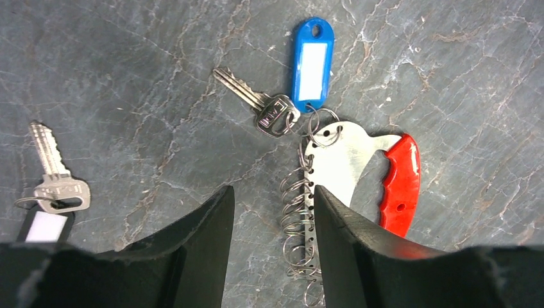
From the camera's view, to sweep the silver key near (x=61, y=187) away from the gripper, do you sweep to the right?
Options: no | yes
no
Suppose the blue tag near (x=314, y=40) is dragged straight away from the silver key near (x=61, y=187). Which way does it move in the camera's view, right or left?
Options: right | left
right
